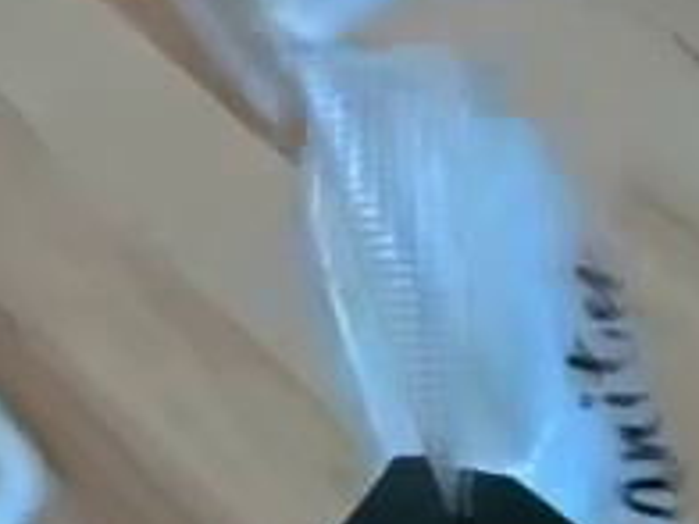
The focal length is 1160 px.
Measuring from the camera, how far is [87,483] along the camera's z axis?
347mm

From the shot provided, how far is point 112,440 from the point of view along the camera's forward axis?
0.34 m

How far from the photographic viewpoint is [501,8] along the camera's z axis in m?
0.30

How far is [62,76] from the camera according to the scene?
13.74 inches

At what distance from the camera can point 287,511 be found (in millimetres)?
321

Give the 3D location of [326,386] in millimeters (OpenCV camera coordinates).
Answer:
(-6, 34, 316)

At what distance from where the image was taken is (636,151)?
0.28 meters

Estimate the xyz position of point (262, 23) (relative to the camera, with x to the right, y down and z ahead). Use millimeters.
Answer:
(-24, -64, 316)

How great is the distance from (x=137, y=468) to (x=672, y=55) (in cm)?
18.8

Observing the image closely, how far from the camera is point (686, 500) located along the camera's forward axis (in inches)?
10.95

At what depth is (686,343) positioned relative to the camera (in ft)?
0.91

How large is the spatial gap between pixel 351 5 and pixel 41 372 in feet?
0.48

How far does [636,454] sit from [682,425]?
0.01 meters

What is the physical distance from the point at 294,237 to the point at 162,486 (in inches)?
3.33

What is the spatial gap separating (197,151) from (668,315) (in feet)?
0.45

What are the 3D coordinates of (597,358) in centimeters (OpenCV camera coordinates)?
(6.1, 2.4, 28.5)

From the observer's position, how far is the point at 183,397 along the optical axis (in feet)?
1.09
